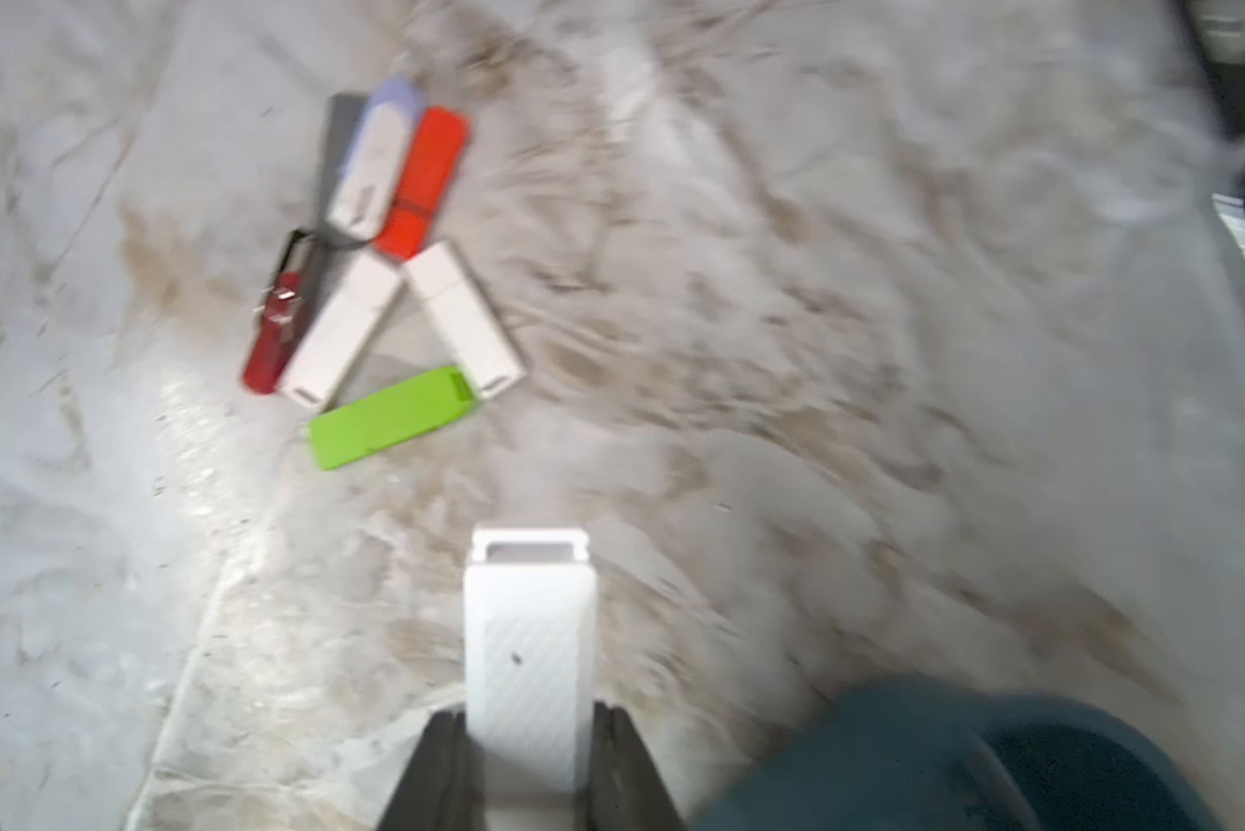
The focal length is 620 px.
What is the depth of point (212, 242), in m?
0.230
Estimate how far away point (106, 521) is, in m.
0.217
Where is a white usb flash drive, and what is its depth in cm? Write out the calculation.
Location: (462, 319)
Endpoints: (420, 252), (506, 388)
Size in the image = √((506 − 420)² + (388 − 252)²) = 161 px
Actual size ≈ 5.6 cm
Depth = focal length × actual size ÷ size in the image = 620 × 5.6 ÷ 161 = 21.6 cm
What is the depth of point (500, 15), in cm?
24.6
